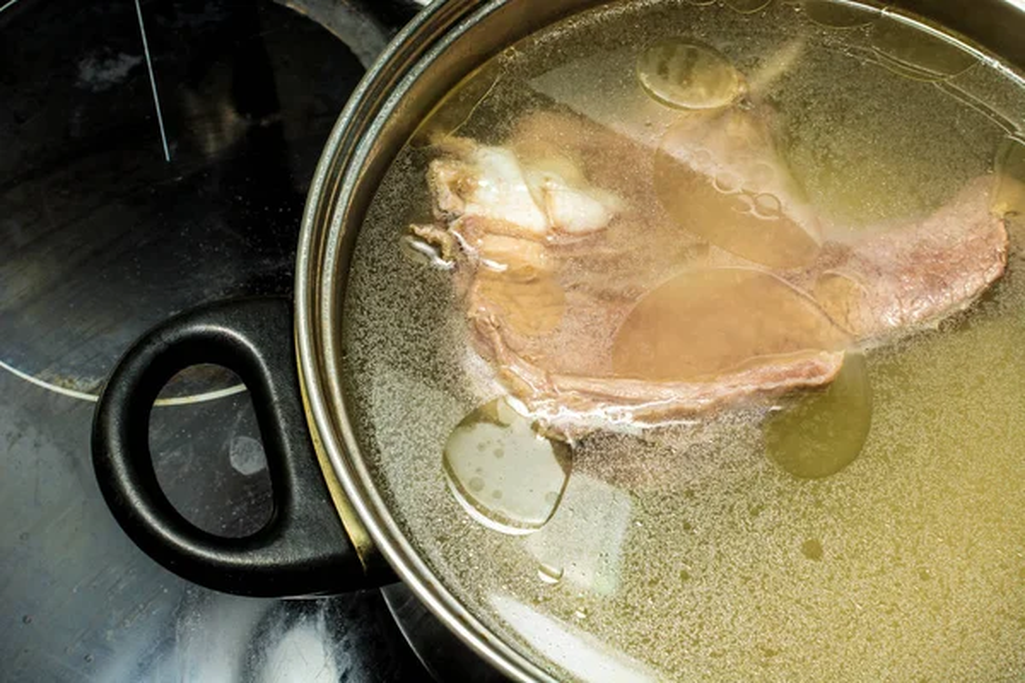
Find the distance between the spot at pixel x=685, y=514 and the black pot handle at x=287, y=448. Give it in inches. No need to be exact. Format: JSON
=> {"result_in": 4}
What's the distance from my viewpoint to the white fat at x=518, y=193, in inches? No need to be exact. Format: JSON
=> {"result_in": 17}
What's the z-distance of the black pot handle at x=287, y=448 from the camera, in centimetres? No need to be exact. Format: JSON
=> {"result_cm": 39}
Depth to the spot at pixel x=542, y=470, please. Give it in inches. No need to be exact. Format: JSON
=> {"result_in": 16}
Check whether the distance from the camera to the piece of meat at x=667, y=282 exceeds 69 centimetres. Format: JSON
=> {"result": false}
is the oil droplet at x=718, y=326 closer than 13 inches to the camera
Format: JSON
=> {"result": false}
